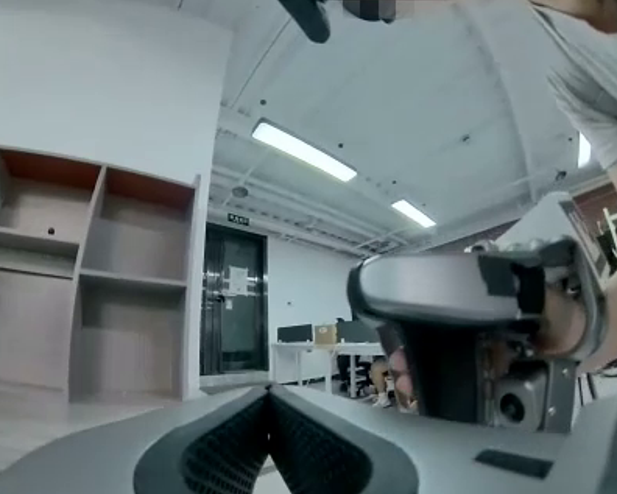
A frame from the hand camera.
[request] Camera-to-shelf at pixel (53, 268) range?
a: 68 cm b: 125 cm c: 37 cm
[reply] c
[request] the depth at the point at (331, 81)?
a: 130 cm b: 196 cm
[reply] b
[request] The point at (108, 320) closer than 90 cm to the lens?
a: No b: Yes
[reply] b
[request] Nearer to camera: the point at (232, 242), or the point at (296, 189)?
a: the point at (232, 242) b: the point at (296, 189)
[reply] b
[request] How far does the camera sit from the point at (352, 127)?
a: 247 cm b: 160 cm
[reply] a
